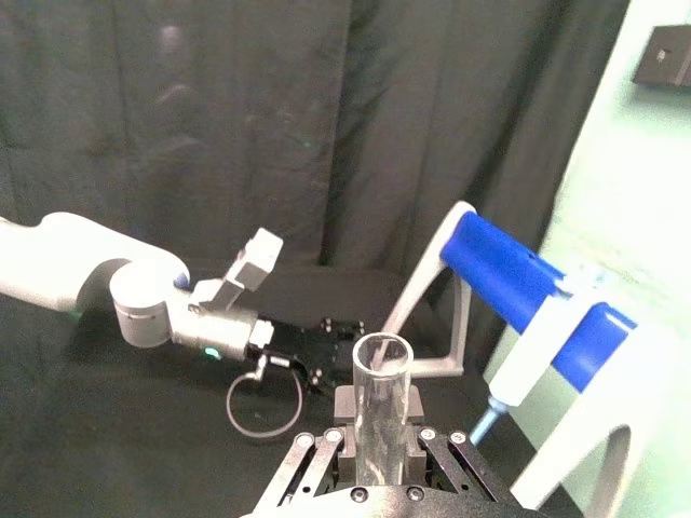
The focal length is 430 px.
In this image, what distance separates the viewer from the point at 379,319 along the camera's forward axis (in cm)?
78.7

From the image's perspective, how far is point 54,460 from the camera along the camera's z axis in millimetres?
426

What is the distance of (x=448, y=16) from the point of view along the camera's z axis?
29.63 inches

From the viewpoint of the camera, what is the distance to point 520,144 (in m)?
0.855

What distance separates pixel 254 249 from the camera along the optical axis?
36.8 cm

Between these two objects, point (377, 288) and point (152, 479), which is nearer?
point (152, 479)

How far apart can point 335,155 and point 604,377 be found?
64.3cm

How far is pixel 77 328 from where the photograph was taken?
0.603 meters

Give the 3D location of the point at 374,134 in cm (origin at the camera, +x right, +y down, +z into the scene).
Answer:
(5.8, -24.7, 83.6)

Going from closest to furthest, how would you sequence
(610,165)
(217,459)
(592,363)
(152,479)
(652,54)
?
(592,363)
(152,479)
(217,459)
(652,54)
(610,165)

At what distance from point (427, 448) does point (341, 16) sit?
760 mm

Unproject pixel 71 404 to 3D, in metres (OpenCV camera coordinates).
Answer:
(-0.317, 0.167, 0.488)

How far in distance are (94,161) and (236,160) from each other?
254mm

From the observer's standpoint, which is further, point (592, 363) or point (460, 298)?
point (460, 298)

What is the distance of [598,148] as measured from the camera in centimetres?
83.1

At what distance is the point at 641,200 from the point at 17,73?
1081mm

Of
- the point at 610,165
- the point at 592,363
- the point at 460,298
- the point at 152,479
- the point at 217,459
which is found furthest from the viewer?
the point at 610,165

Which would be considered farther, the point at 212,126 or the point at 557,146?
the point at 557,146

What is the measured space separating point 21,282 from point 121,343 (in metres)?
0.189

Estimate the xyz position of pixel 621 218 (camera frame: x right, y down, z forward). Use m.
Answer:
(0.513, -0.077, 0.782)

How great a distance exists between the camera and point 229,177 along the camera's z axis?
2.689ft

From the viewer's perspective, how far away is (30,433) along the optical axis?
1.470 feet

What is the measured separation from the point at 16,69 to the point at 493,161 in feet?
2.863
